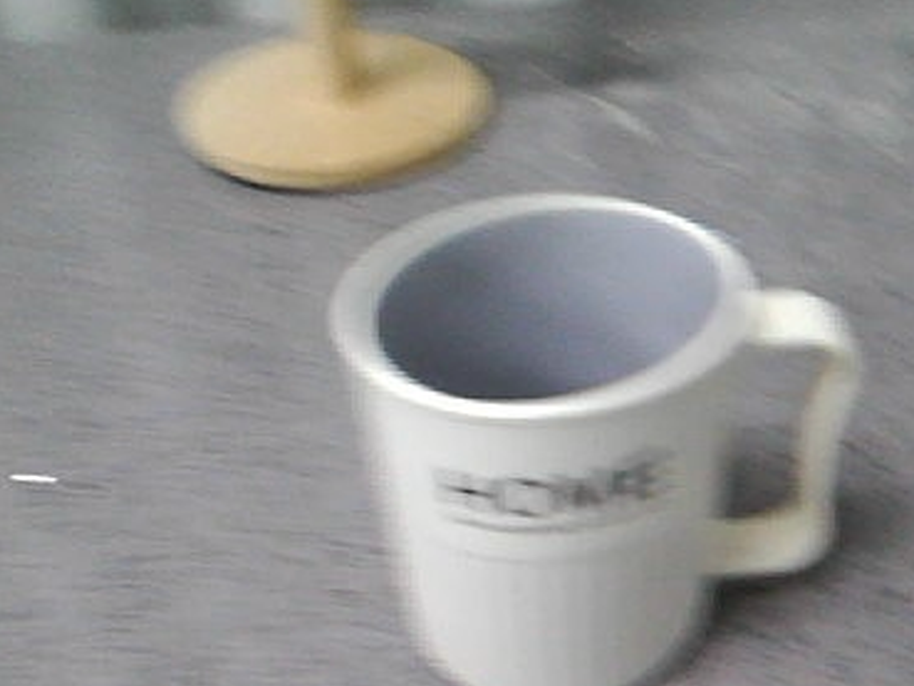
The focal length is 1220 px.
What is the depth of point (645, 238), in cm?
27.9
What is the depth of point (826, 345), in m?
0.26
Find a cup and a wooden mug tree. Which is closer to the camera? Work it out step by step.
Cup: pixel (536, 345), depth ≈ 30.2 cm
Wooden mug tree: pixel (345, 105), depth ≈ 51.1 cm
Compare the depths: 30.2 < 51.1
Closer: cup
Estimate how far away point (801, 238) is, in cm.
44.0
